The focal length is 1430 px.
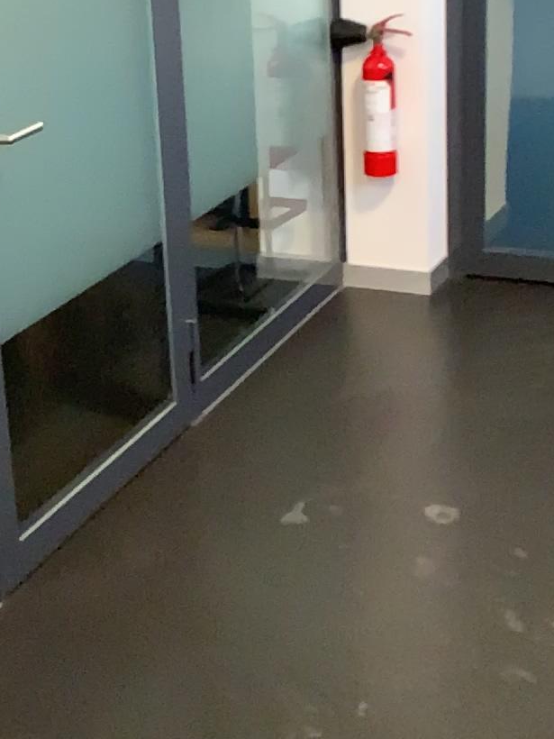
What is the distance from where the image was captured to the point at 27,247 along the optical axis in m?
3.17

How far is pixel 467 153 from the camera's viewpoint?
478 centimetres

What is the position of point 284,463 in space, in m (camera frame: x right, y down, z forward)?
(0.02, 0.23, 3.64)

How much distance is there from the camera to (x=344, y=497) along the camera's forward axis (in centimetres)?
346

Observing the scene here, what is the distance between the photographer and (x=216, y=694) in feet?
9.06

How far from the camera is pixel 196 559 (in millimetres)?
3220

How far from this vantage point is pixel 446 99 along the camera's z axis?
4.70 m

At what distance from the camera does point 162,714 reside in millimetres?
2710

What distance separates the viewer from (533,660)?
9.27 ft

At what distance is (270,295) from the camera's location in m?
4.64
